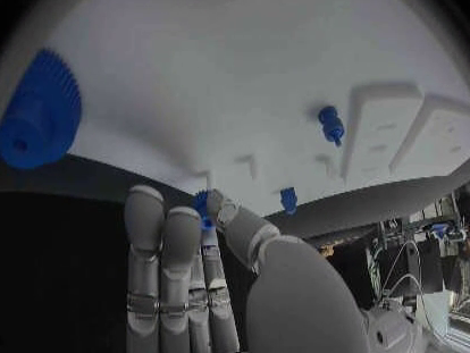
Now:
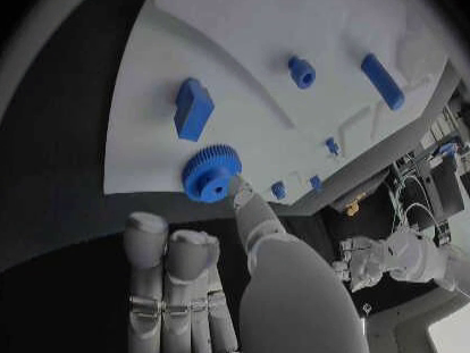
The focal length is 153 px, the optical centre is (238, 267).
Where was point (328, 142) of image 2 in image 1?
[328, 112]
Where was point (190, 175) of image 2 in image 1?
moved
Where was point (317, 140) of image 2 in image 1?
[300, 91]
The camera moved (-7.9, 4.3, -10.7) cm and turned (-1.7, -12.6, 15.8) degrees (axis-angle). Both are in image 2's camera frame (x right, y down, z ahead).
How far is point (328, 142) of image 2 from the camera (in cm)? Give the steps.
Same point in image 1: (328, 112)
Lens distortion: too large to triangulate
Depth ≈ 16.4 cm
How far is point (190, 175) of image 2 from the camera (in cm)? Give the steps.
Same point in image 1: it moved, so can't triangulate
Depth ≈ 11.9 cm
